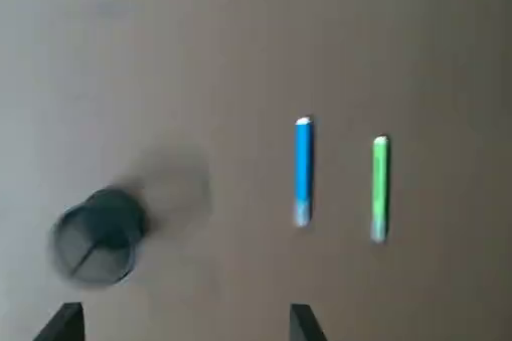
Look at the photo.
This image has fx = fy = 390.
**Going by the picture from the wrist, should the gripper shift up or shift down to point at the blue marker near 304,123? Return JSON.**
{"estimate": "up"}

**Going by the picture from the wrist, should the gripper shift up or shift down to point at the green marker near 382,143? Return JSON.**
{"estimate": "up"}

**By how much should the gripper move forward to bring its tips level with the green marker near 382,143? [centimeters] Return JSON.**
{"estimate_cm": 35}

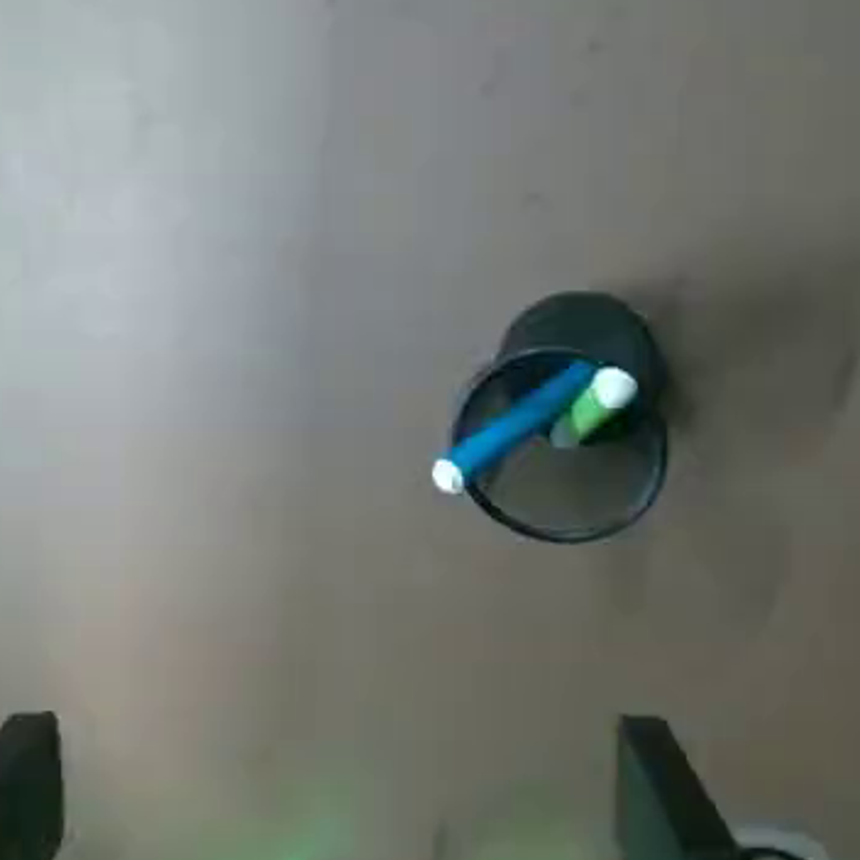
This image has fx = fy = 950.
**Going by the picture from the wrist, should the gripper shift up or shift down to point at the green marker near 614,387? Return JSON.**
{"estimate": "up"}

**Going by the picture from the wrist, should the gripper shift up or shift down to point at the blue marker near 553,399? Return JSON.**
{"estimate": "up"}

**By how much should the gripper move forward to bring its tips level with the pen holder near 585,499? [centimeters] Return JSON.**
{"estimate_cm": 29}

